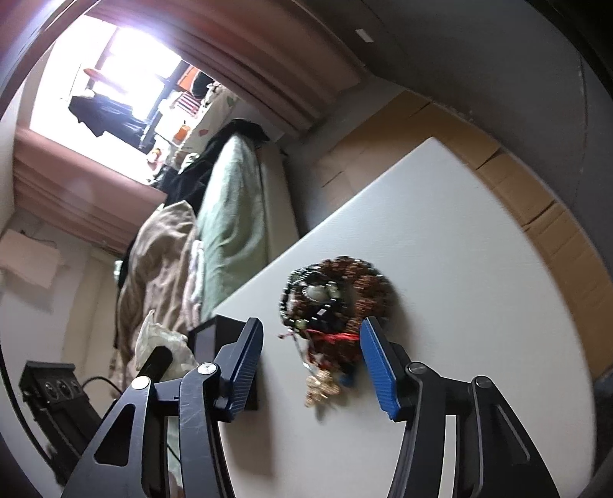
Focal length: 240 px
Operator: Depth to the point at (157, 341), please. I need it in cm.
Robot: 15.4 centimetres
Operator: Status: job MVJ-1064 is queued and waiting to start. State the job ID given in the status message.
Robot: MVJ-1064
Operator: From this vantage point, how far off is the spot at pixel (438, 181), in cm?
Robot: 18.0 centimetres
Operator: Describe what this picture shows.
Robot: A gripper with blue-tipped fingers is over a white table holding a pile of dark and brown beaded strands, with a bed and a bright window in the background.
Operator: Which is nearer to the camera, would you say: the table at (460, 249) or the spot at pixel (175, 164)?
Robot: The table at (460, 249)
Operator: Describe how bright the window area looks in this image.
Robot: Very bright, overexposed.
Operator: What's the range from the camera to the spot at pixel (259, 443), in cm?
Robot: 21.7 centimetres
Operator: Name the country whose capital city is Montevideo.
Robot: Montevideo is the capital of Uruguay.
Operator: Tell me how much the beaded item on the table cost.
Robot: Can't tell from the photo.
